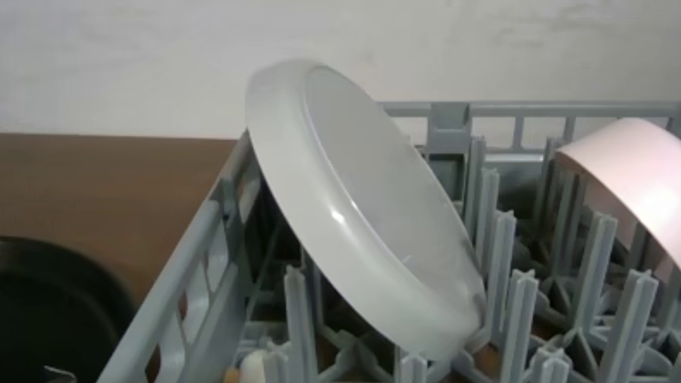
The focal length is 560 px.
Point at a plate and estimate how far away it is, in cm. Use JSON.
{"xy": [364, 207], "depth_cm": 24.2}
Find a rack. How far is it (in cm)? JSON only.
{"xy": [171, 335], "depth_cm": 24.8}
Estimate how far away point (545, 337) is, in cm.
34.1
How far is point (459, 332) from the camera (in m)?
0.263
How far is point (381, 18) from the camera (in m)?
0.569
